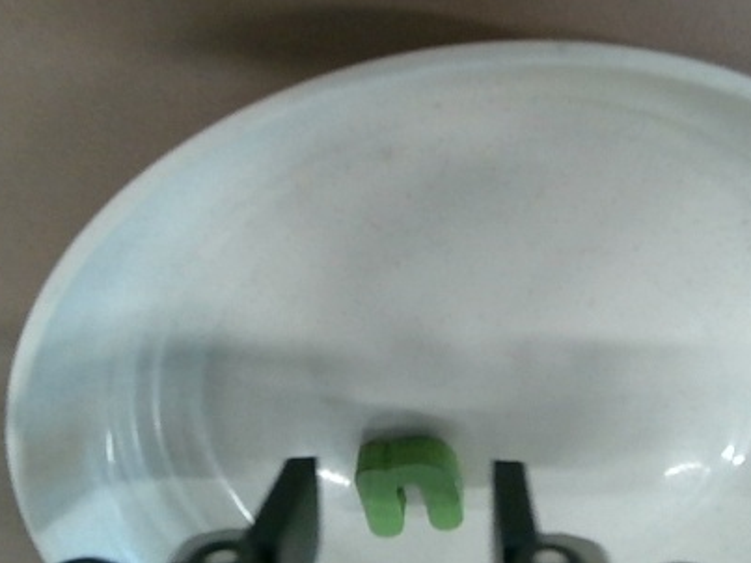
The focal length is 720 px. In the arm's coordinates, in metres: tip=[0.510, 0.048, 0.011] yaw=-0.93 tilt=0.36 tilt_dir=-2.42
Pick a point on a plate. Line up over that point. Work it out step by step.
Plate: pixel (619, 269)
Where the gripper would land: (408, 482)
Offset right in the picture: about 0.047 m
Offset up in the picture: about 0.052 m
Picture right, in the arm's axes = (cos(yaw), sin(yaw)) = (cos(-0.93), sin(-0.93)) = (0.598, -0.802)
Picture up, in the arm's axes = (-sin(yaw), cos(yaw)) = (0.802, 0.598)
Move = offset right * picture right + offset up * picture up = 0.047 * (0.598, -0.802) + 0.052 * (0.802, 0.598) = (0.070, -0.007) m
New position = tip + move = (0.510, 0.048) + (0.070, -0.007) = (0.580, 0.041) m
Length of the move = sqrt(0.070^2 + (-0.007)^2) = 0.070 m
Lined up already (within 0.02 m)? 0.070 >= 0.02, so no
